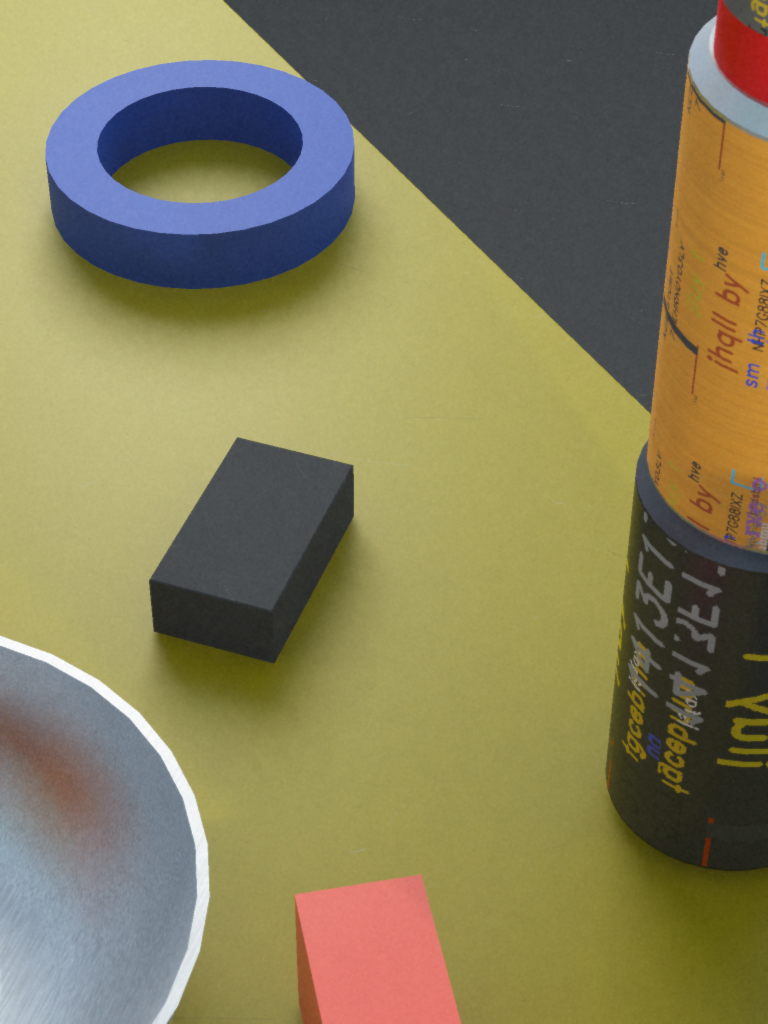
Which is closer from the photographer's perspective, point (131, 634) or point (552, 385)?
point (131, 634)

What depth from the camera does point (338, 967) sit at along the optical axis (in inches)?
22.36

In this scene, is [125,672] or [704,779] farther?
[125,672]

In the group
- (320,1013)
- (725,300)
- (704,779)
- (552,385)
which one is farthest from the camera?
(552,385)

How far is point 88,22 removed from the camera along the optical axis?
0.972 m

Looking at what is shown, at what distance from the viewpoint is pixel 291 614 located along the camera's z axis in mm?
709

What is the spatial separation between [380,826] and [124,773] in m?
0.077

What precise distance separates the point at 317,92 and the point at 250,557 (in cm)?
25.3

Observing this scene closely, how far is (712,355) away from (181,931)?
7.76 inches

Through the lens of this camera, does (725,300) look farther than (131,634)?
No

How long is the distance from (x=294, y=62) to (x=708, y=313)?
2.085 m

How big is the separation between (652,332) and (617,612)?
1.513 m

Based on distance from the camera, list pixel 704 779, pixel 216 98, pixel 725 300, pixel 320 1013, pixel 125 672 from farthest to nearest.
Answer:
pixel 216 98 > pixel 125 672 > pixel 704 779 > pixel 320 1013 > pixel 725 300

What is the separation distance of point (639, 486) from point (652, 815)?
10.4 centimetres

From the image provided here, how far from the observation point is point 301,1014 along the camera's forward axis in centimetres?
61.1

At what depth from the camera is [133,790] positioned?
24.62 inches

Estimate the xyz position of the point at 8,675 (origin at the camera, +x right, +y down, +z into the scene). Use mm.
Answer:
(-104, 45, 647)

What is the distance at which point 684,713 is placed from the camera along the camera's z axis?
0.606 metres

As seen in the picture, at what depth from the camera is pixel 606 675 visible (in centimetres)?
70.1

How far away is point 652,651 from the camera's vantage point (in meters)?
0.603

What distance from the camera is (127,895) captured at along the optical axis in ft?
2.022

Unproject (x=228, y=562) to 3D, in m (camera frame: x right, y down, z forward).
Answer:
(-0.047, 0.015, 0.703)

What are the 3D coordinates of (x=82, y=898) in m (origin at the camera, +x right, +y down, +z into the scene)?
(-0.080, 0.103, 0.625)
